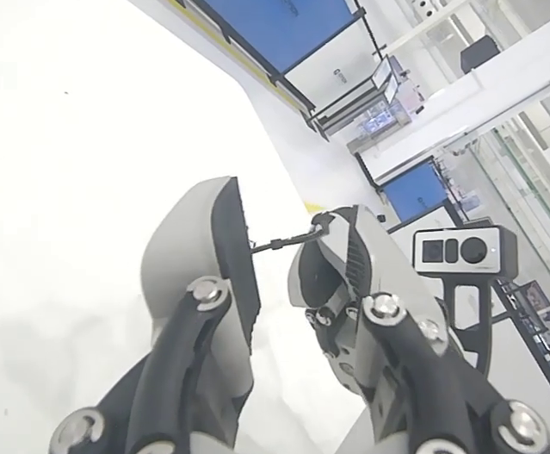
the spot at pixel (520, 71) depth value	3.2 m
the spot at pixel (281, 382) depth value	0.4 m
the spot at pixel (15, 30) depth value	0.3 m
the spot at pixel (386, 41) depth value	4.8 m
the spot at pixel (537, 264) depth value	4.8 m
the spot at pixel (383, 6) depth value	4.9 m
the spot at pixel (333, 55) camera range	3.3 m
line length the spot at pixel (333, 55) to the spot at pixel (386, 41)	2.0 m
